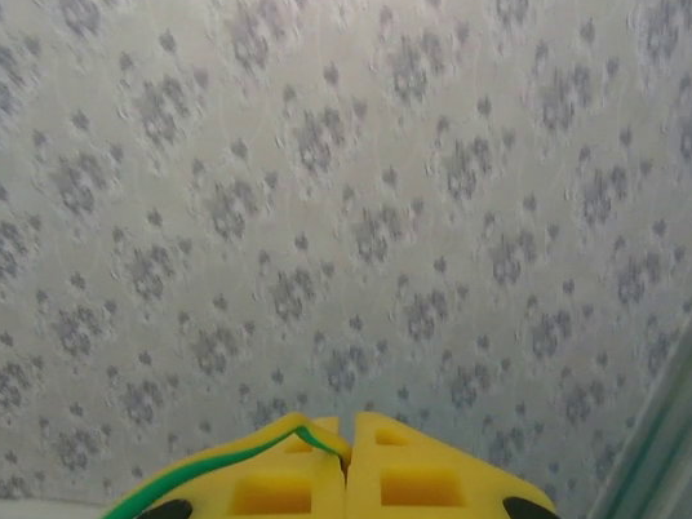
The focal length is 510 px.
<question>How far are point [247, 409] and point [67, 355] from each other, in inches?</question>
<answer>approximately 6.4 in</answer>
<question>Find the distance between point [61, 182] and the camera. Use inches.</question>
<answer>approximately 14.9 in</answer>
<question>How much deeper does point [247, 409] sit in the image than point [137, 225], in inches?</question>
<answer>approximately 2.7 in</answer>
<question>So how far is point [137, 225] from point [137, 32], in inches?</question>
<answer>approximately 5.5 in</answer>
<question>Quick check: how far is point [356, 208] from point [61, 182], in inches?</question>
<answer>approximately 8.9 in</answer>
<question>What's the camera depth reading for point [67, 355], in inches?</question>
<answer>approximately 17.0 in</answer>
